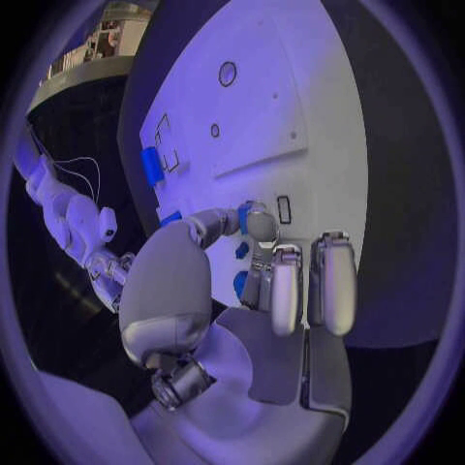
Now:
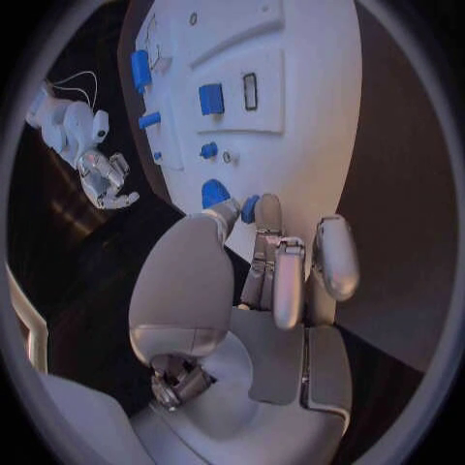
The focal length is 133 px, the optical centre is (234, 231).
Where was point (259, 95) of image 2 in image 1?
[292, 213]
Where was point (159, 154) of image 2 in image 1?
hidden
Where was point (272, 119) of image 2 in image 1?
[304, 230]
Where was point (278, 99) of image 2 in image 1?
[308, 214]
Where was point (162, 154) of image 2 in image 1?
hidden
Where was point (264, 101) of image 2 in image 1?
[297, 216]
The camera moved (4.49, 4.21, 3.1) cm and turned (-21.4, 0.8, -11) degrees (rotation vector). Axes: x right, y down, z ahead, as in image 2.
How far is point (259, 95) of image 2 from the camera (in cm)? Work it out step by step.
In image 1: (292, 213)
Lens distortion: too large to triangulate
Depth: about 9.1 cm
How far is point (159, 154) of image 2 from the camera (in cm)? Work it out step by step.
In image 1: hidden, so can't triangulate
Depth: about 27.9 cm
